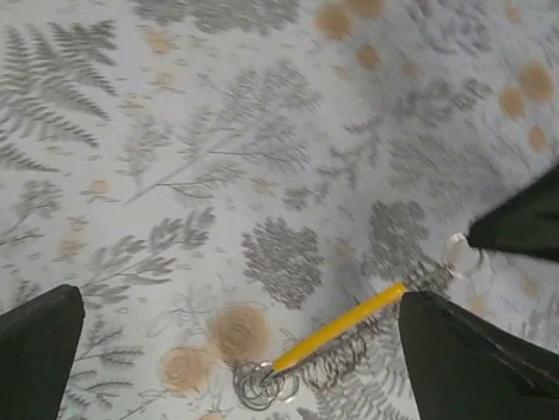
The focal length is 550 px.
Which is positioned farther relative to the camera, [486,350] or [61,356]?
[61,356]

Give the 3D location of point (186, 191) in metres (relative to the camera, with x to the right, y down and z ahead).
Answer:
(-0.061, -0.012, 0.354)

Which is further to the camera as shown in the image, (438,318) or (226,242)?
(226,242)

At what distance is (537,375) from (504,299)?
1.234 feet

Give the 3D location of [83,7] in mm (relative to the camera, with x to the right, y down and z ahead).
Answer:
(-129, -133, 355)

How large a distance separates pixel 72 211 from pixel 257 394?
0.162 m

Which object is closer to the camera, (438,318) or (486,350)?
(486,350)

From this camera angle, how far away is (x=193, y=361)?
331 millimetres

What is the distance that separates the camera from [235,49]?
1.287 ft

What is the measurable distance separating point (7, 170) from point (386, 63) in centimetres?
29.2

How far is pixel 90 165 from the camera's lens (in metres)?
0.334

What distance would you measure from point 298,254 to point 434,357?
0.818 feet

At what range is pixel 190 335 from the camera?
13.15 inches

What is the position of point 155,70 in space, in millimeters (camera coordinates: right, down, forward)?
(-83, -93, 365)

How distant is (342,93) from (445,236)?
136 mm

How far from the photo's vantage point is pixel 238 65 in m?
0.390

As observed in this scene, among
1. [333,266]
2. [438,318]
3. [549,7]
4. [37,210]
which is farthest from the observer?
[549,7]

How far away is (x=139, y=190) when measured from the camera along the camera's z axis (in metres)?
0.342

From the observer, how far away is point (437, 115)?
45.1cm

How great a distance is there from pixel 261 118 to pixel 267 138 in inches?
0.58

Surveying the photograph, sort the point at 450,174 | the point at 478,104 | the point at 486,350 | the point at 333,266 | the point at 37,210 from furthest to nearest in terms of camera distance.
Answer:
1. the point at 478,104
2. the point at 450,174
3. the point at 333,266
4. the point at 37,210
5. the point at 486,350

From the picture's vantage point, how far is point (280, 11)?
1.361 feet

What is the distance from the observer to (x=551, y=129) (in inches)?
19.65
